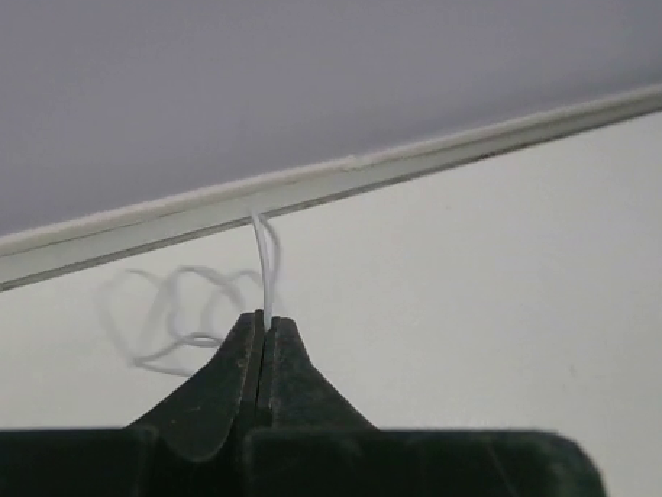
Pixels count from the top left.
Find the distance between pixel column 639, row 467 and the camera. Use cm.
36.8 cm
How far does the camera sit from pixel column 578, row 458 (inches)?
1.3 in
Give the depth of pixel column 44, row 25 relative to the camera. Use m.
0.275 m
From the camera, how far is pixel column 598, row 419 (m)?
0.383 m
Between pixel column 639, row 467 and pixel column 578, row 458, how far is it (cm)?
40.0 cm
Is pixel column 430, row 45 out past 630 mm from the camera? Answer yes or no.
no
